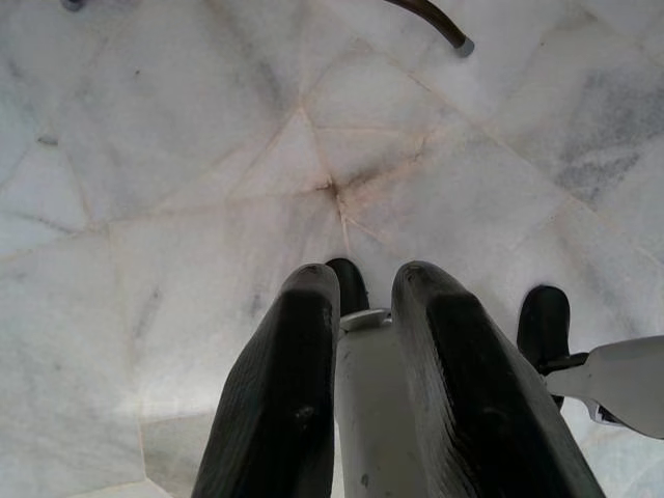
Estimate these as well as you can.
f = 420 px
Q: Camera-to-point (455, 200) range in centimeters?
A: 66.8 cm
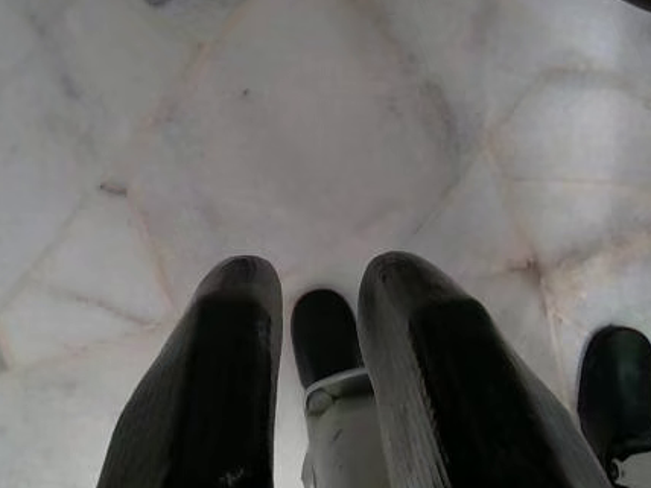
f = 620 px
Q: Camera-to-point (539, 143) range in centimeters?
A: 69.6 cm
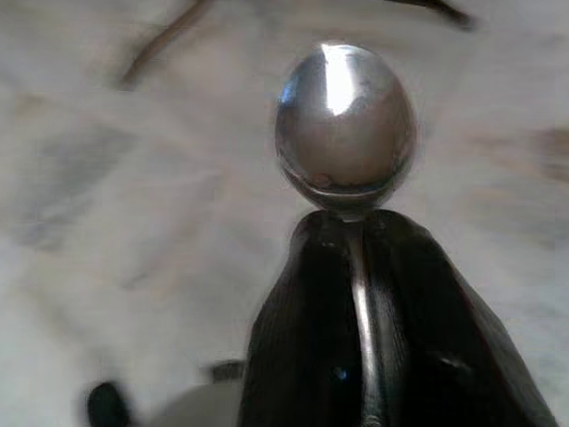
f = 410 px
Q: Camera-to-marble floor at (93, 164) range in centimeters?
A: 78.6 cm
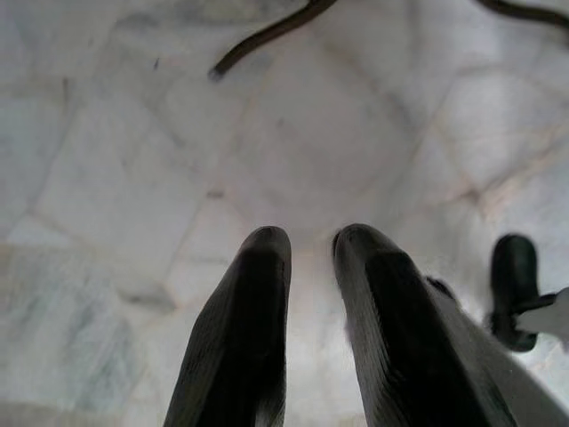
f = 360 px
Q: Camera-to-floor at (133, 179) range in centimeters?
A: 74.7 cm
